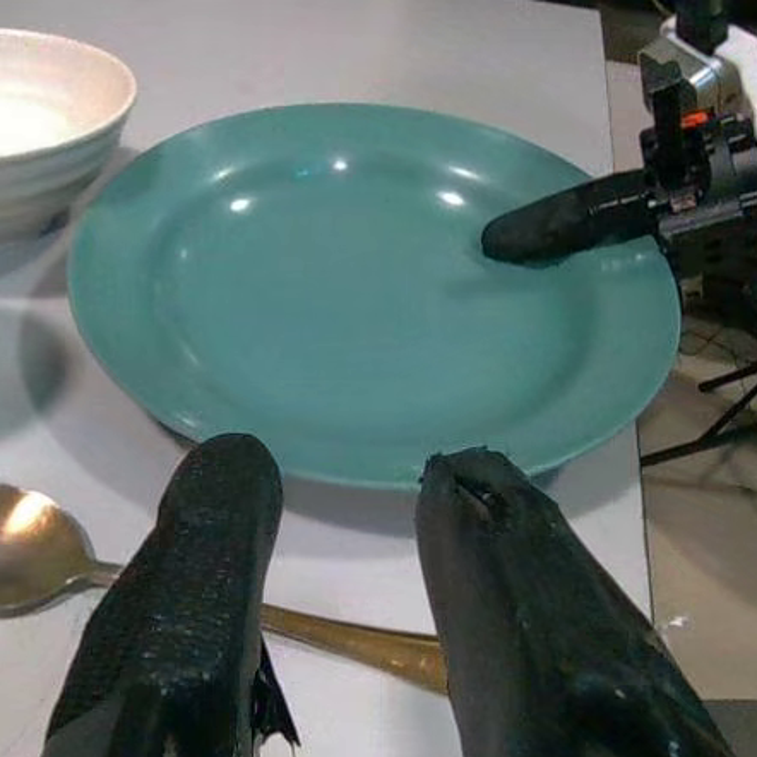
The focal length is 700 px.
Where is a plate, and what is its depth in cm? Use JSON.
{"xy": [281, 281], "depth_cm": 30.7}
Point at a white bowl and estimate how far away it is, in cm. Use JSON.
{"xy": [0, 120], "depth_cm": 35.7}
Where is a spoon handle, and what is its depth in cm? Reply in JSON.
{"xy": [408, 655], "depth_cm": 19.5}
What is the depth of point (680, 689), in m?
0.060
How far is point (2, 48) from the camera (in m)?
0.353
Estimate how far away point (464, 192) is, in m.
0.336
